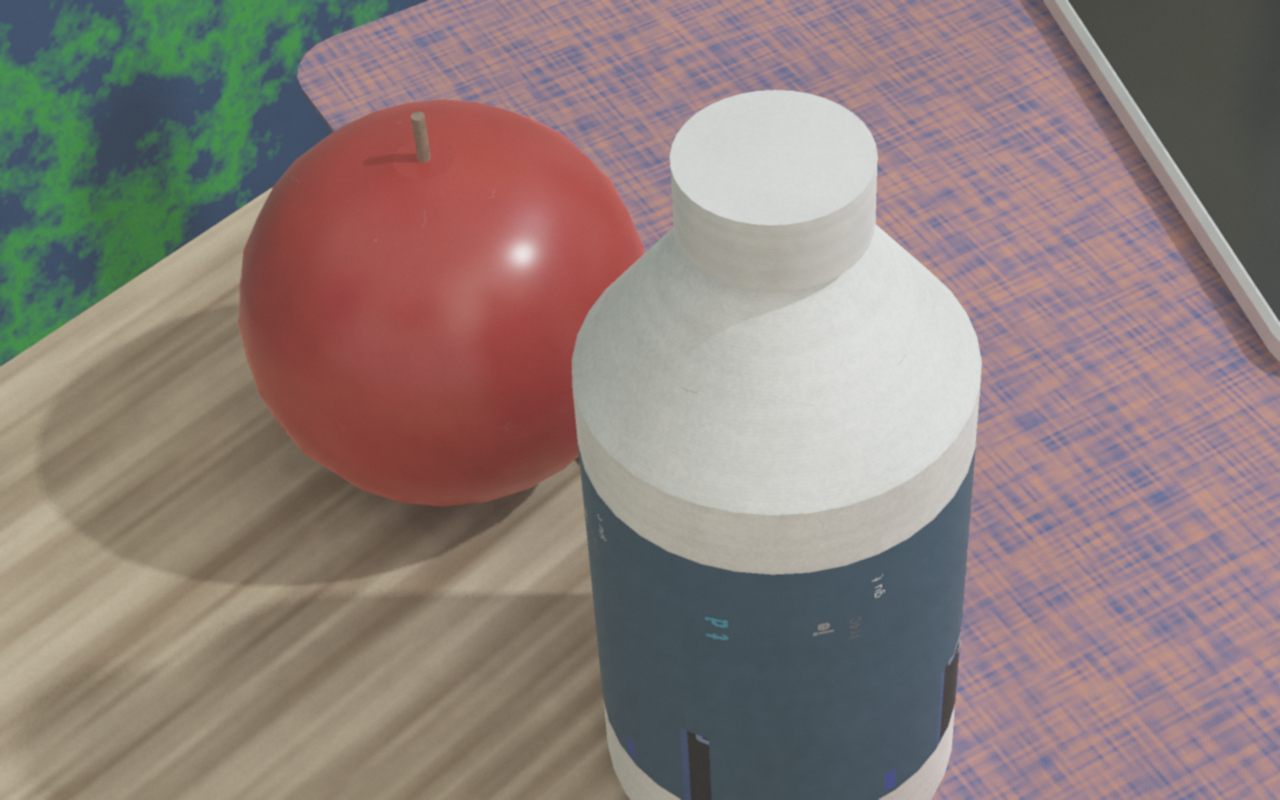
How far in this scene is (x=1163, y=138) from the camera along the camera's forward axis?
54.1 centimetres

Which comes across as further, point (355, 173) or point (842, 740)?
point (355, 173)

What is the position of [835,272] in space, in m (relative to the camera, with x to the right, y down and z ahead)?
(0.028, -0.018, 0.344)

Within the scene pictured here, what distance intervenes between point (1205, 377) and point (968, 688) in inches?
3.85

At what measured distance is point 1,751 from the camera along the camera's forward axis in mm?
450

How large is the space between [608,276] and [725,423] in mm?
104

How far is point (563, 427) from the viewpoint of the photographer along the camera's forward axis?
0.451 meters

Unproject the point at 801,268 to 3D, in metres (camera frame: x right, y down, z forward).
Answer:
(0.023, -0.019, 0.340)

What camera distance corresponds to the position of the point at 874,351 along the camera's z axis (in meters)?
0.351

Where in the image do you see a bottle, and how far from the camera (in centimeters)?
(777, 476), 35.1 centimeters

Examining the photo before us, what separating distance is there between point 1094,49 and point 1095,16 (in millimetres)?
12

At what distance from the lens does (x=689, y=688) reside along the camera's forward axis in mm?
389

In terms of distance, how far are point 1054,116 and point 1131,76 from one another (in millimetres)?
20

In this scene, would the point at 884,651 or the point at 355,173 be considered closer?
the point at 884,651

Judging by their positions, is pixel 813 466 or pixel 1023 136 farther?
pixel 1023 136

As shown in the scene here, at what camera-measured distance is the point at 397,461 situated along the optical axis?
0.447m

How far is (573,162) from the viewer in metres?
0.457

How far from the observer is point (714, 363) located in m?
0.350
